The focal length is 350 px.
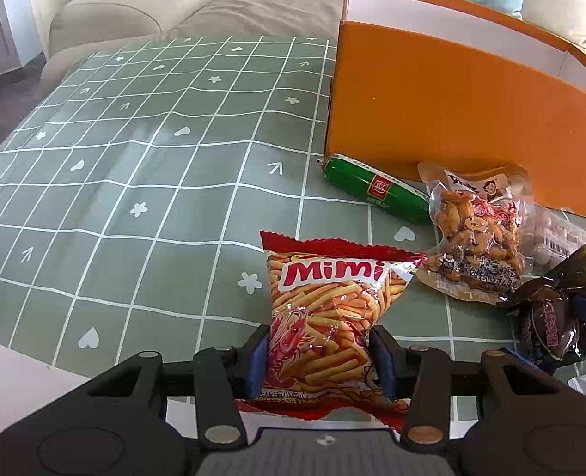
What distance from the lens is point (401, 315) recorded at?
0.186 metres

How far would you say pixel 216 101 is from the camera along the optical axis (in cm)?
32.2

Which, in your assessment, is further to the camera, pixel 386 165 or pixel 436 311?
pixel 386 165

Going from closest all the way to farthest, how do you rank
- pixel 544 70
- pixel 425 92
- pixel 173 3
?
1. pixel 425 92
2. pixel 544 70
3. pixel 173 3

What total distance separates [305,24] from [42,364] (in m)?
0.562

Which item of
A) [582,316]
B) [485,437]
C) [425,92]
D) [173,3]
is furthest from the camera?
[173,3]

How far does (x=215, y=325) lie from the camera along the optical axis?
0.181m

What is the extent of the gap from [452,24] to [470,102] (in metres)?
0.212

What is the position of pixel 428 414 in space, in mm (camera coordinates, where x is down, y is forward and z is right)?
(38, 63, 28)

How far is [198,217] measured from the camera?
22.8cm

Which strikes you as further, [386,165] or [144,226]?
[386,165]

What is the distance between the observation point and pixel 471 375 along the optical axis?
8.3cm

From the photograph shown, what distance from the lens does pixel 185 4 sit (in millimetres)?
593

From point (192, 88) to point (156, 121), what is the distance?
2.66 inches

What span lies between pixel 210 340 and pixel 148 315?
4.2 cm

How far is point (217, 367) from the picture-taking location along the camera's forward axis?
0.291 feet

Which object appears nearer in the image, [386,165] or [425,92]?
[425,92]

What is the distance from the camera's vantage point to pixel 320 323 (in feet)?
0.402

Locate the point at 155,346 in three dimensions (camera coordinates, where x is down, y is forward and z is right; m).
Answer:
(0.058, 0.173, -0.077)

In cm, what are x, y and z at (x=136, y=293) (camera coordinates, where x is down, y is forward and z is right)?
(3.2, 19.3, -9.6)

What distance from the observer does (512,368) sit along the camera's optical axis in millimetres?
75

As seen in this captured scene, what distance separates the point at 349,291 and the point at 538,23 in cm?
115.0

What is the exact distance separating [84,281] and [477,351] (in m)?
0.248
